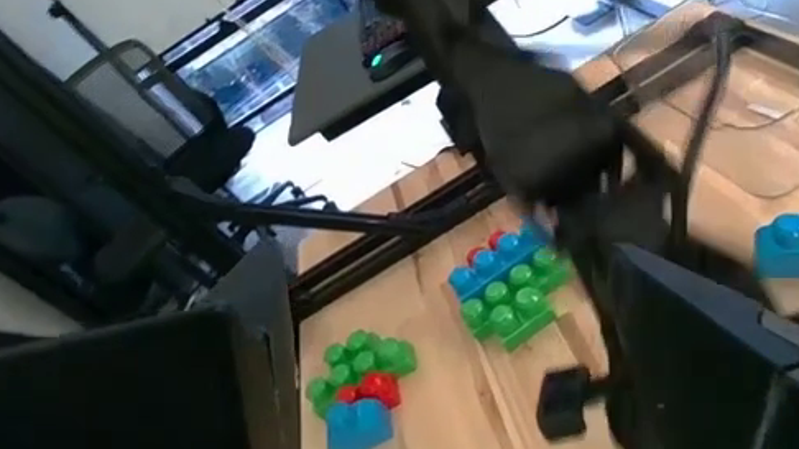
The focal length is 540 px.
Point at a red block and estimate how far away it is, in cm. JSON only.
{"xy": [378, 387], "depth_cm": 55.7}
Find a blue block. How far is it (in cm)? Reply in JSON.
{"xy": [794, 244], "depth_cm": 44.0}
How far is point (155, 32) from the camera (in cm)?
289.8
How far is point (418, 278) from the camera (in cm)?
70.0
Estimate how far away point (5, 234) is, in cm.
169.4
